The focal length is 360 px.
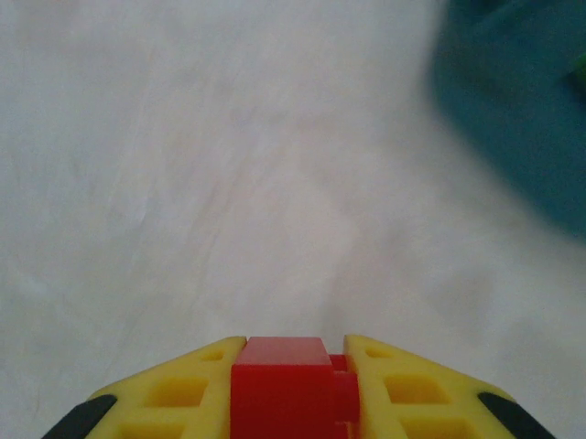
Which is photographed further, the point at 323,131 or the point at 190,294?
the point at 323,131

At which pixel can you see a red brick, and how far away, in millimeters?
(281, 389), 62 millimeters

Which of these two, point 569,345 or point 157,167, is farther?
point 157,167

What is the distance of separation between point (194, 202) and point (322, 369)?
140 mm

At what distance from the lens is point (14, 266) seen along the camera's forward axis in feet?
0.600

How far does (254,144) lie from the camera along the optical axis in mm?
194

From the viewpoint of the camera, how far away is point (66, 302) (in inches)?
6.94

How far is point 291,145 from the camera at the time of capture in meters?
0.192

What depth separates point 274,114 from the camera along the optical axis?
0.199 meters

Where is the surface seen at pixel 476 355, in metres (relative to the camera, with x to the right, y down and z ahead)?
(0.083, 0.060, 0.158)

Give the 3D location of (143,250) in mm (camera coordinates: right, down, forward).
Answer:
(-73, 15, 181)

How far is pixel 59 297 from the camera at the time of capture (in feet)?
0.581

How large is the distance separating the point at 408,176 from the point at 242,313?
4.23 inches

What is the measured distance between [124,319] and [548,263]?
203mm

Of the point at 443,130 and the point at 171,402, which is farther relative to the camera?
the point at 443,130

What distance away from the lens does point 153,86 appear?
0.209 m

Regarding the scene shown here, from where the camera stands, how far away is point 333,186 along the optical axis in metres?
0.185

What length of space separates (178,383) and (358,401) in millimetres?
35
